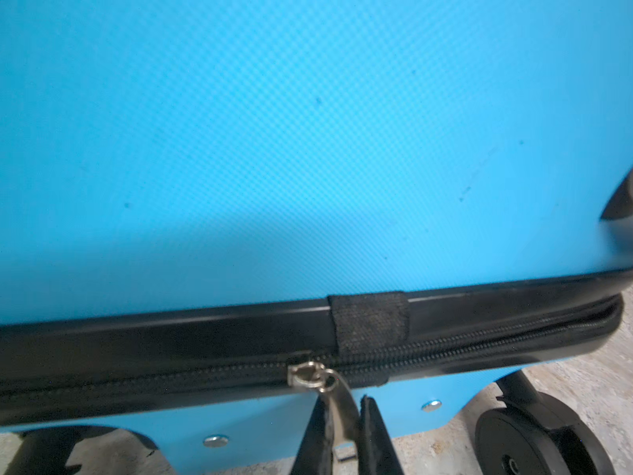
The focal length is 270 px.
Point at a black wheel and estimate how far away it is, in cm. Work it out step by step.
Pixel: (515, 447)
Endpoints: (475, 441), (553, 441)
Span in pixels = 553 − 475 = 78 px
Real span ≈ 4.6 cm
Depth = focal length × real span ÷ span in pixels = 270 × 4.6 ÷ 78 = 15.9 cm
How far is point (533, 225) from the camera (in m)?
0.072
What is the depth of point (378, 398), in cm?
11.5
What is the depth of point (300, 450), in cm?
6.6
